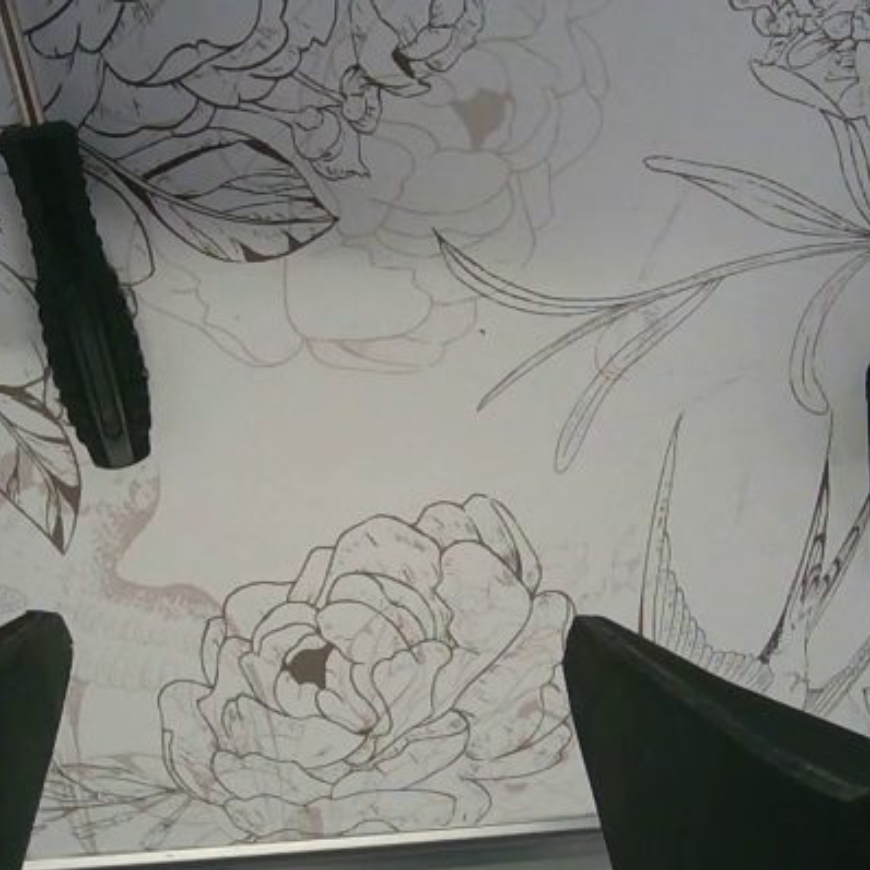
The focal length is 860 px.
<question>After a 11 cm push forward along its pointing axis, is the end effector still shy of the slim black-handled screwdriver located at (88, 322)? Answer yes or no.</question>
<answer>No.</answer>
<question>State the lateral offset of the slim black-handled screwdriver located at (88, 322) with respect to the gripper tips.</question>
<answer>Best guess: 44 mm to the left.</answer>
